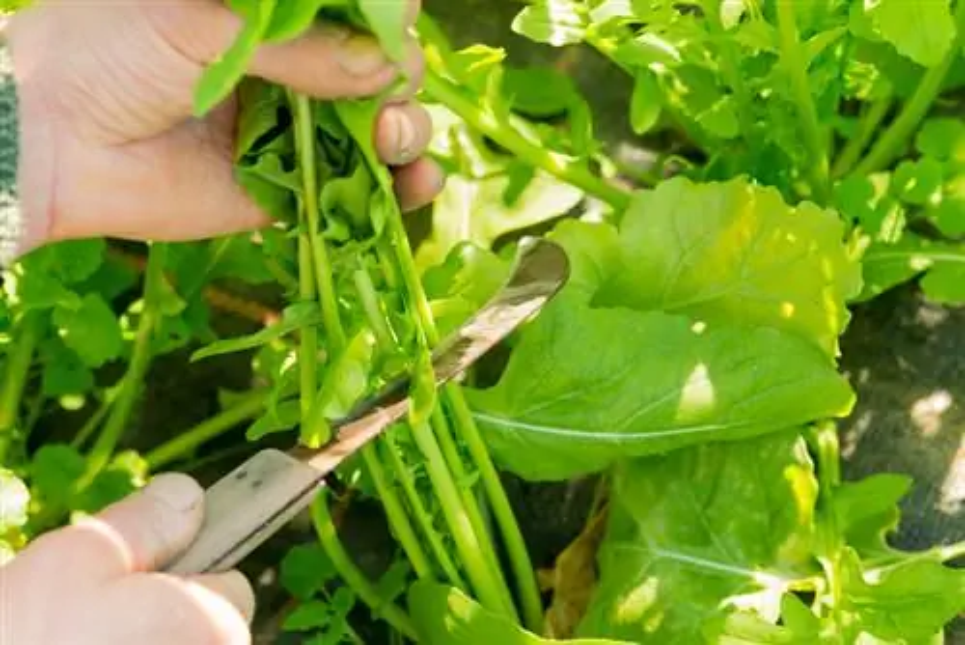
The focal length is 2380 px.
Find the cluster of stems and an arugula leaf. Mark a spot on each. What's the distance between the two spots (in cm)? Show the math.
Cluster of stems: pixel (423, 437), depth ≈ 79.5 cm
Arugula leaf: pixel (736, 259), depth ≈ 85.8 cm
Offset across the image ≈ 12.7 cm
Depth offset = 85.8 - 79.5 = 6.3 cm
Distance = √(offset across the image² + depth offset²) = √(12.7² + 6.3²) = 14.2 cm
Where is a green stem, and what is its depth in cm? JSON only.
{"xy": [315, 221], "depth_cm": 70.7}
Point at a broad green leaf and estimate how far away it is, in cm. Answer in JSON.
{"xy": [645, 387], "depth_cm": 84.9}
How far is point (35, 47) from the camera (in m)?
0.762
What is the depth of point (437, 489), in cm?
80.9
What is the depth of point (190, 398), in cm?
97.5
